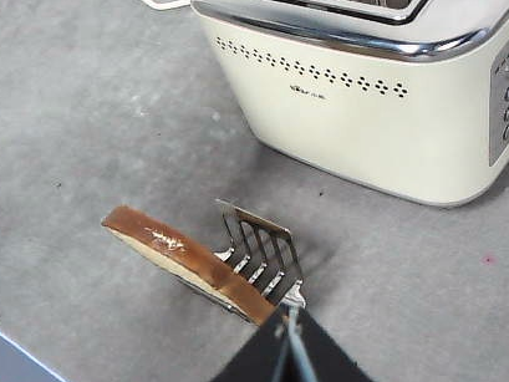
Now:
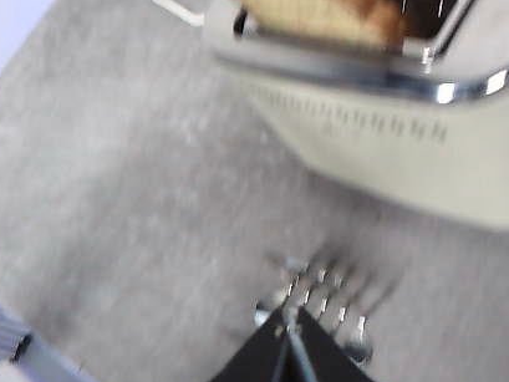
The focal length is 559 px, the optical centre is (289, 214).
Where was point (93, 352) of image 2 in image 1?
[12, 305]
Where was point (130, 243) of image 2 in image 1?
[64, 202]
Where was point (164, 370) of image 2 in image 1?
[91, 322]
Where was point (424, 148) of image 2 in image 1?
[381, 111]
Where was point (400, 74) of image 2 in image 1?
[372, 34]
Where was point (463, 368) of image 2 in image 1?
[389, 324]
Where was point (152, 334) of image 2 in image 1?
[81, 288]
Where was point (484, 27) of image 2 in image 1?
[446, 3]
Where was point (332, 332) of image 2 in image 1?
[269, 291]
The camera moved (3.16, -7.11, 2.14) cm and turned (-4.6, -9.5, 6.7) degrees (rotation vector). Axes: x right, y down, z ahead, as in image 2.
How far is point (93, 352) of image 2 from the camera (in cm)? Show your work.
Same point in image 1: (12, 305)
Lens distortion: small
With the camera's turn undone = (12, 305) rotated by (4.6, 9.5, -6.7) degrees = (131, 279)
Shift in y = 279 - 352 = -73 px
Pixels from centre = 279 - 214 = 65 px
Depth = (focal length · move down - pixels from centre · move ahead) / shift = (559 · (-7.11) - 65 · 2.14) / (-73) = (-3974.49 - 139.1) / (-73) = -4113.59 / (-73) = 56.4 cm
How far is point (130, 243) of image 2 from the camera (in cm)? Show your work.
Same point in image 1: (64, 202)
Lens distortion: small
With the camera's turn undone = (64, 202) rotated by (4.6, 9.5, -6.7) degrees = (163, 179)
Shift in y = 179 - 243 = -64 px
Pixels from centre = 179 - 214 = -35 px
Depth = (focal length · move down - pixels from centre · move ahead) / shift = (559 · (-7.11) - (-35) · 2.14) / (-64) = (-3974.49 - (-74.9)) / (-64) = -3899.59 / (-64) = 60.9 cm
